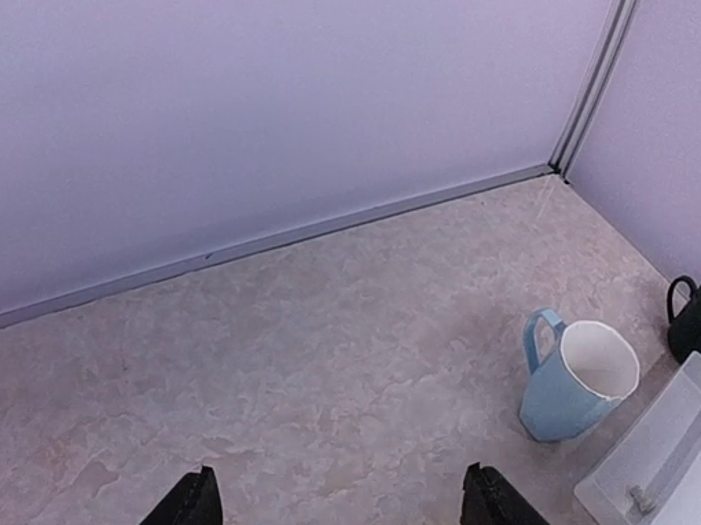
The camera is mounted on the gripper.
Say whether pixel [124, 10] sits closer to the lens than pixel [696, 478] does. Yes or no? yes
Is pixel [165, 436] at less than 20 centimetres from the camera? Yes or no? no
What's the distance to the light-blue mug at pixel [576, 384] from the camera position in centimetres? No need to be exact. 35 centimetres
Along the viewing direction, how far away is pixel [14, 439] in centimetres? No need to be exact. 34 centimetres
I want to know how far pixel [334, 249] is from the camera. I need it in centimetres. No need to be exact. 58 centimetres
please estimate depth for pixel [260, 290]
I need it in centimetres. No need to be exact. 51 centimetres
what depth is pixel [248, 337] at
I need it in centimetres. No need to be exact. 47 centimetres
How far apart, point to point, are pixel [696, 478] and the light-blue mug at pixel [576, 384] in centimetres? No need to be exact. 25 centimetres
